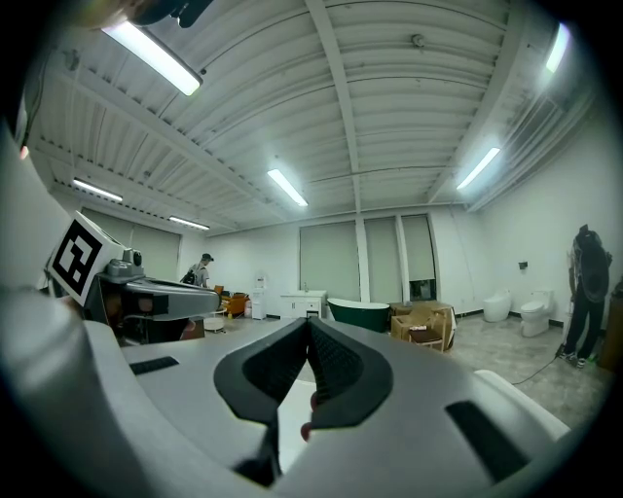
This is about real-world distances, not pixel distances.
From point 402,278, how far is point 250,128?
13.363 ft

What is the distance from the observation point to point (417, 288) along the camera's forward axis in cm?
309.4

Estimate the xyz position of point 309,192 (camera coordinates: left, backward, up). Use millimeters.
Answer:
(96, -3084, 1167)

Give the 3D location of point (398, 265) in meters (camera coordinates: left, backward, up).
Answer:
(-2.110, -3.334, -0.481)

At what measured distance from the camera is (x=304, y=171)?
239.7 cm

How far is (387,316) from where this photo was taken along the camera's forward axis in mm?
2680

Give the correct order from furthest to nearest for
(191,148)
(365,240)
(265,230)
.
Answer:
(265,230) → (365,240) → (191,148)

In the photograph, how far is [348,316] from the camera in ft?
8.88

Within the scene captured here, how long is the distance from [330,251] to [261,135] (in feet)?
9.89

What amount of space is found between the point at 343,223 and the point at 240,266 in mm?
3509

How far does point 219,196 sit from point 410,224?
4728 millimetres

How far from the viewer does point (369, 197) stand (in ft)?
10.85

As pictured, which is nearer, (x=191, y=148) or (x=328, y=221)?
(x=191, y=148)

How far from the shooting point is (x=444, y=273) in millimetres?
2804

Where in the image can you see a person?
(202, 270)

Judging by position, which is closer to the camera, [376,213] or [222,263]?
[376,213]

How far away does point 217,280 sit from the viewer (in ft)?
15.59

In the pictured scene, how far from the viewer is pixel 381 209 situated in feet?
11.89
